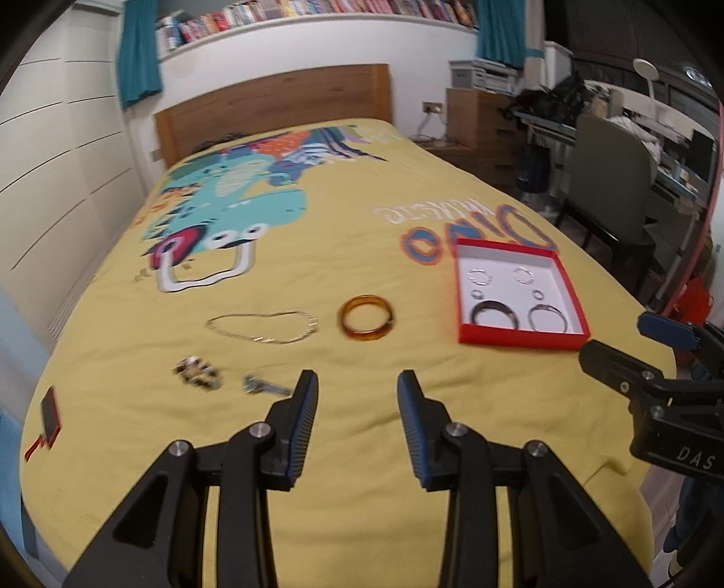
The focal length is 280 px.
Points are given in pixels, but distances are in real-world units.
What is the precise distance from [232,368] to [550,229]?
745 millimetres

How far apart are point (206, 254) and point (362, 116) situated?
1.526 metres

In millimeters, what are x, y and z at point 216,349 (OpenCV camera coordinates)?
(-207, 66, 365)

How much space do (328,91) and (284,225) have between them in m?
1.386

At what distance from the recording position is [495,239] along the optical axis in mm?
497

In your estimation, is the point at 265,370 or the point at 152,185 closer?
the point at 265,370

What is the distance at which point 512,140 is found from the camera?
145.2 cm

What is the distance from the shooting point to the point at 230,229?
0.622 m

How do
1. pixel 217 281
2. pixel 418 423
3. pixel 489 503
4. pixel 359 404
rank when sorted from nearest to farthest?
pixel 489 503 < pixel 418 423 < pixel 359 404 < pixel 217 281

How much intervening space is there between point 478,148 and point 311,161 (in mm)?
1162

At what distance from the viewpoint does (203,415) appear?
296 millimetres

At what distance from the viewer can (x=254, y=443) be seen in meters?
0.071

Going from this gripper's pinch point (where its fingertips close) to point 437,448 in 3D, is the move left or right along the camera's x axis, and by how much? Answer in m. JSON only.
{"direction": "right", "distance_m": 0.024}

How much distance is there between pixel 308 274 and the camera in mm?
465

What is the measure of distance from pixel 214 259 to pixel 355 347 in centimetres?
38.2

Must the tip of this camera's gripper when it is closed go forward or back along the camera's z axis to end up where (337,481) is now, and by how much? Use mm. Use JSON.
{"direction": "forward", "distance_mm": 109}

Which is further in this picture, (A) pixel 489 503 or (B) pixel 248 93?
(B) pixel 248 93

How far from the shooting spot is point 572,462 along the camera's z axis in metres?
0.196

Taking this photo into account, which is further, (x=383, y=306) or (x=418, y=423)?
(x=383, y=306)

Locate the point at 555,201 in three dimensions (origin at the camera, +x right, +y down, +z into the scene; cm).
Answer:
(145.9, -75.9, 156.2)

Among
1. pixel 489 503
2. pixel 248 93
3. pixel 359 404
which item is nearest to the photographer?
pixel 489 503

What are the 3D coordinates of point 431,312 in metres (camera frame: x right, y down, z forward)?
(0.105, 0.011, 0.387)

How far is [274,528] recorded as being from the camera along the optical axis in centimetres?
20.1

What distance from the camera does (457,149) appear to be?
4.926 feet

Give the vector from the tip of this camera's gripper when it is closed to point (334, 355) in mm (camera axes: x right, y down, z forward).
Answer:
(-30, 30, 219)

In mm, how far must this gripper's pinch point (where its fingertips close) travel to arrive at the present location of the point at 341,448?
179

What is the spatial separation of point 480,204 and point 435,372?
512 millimetres
